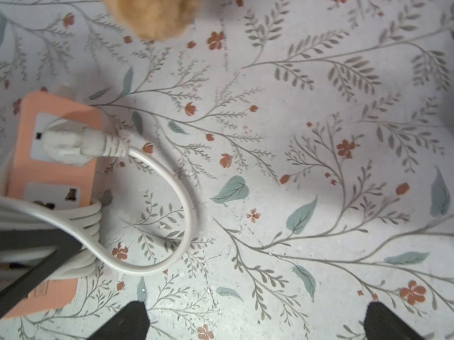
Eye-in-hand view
Q1. If I pad the canvas so the white plug ends up centred, which side needs the extra padding, left or right? Return JSON.
A1. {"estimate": "left"}

Q2. Is the strip of image to the left of the peach power strip wider than the strip to its right? Return JSON.
A2. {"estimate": "no"}

Q3. Someone sharing the camera's viewpoint is told to glance toward the peach power strip. With 12 o'clock straight ahead, should they glance nearer 9 o'clock or 3 o'clock? Return JSON.
A3. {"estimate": "9 o'clock"}

Q4. A crop window starts centred on the image; to bring it closer to the white plug, should it slide right or left? Return JSON.
A4. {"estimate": "left"}

